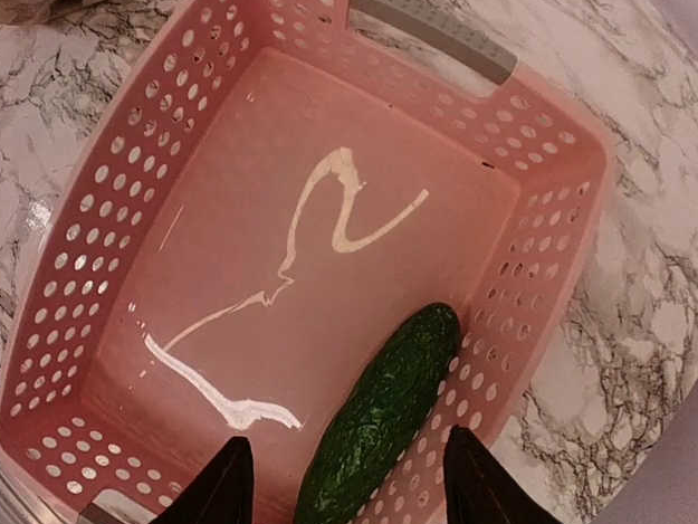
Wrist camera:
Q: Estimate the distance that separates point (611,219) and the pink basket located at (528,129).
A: 12.4 cm
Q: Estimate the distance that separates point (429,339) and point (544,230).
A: 8.1 cm
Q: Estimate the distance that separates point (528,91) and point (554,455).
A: 24.1 cm
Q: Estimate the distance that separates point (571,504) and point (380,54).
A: 34.5 cm
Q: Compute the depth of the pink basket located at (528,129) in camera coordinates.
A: 17.1 cm
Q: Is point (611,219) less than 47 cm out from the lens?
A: yes
